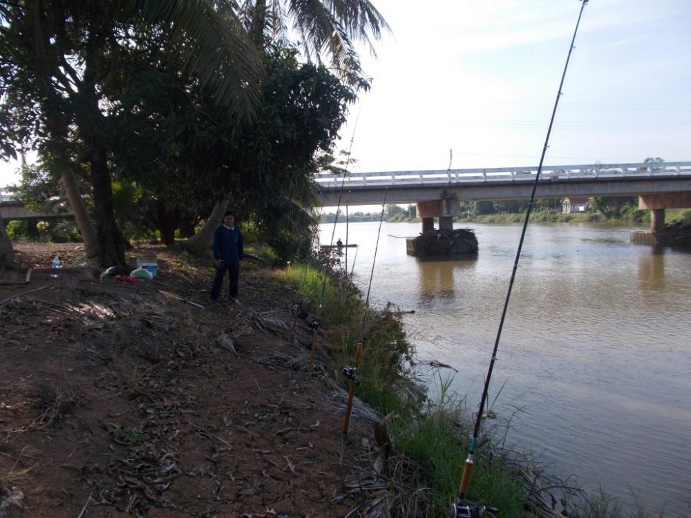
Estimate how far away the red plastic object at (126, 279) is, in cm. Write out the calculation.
Edge pixels: (114, 277), (138, 281)
Physical span ~ 35.5 cm
Span in the image = sqrt((138 - 114)**2 + (281 - 277)**2) = 24 px
Focal length ~ 570 px
Distance from the camera = focal length * physical span / span in the image = 570 * 35.5 / 24 = 843.1 cm
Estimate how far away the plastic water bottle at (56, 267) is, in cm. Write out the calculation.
Edge pixels: (56, 254), (56, 277)
Physical span ~ 36.4 cm
Span in the image = 277 - 254 = 23 px
Distance from the camera = focal length * physical span / span in the image = 570 * 36.4 / 23 = 902.1 cm
